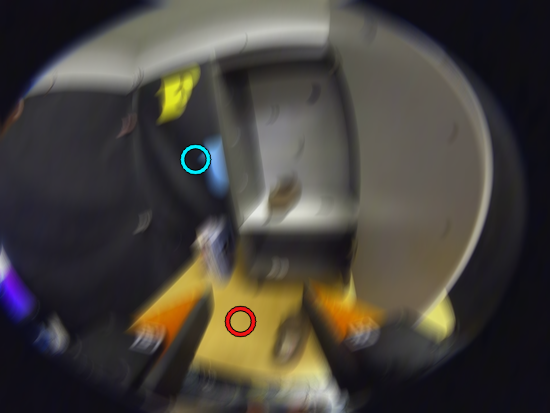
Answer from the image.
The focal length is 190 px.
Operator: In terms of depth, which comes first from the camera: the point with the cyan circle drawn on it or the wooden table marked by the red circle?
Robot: wooden table marked by the red circle
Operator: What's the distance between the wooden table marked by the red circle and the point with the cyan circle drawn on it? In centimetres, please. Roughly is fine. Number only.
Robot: 89
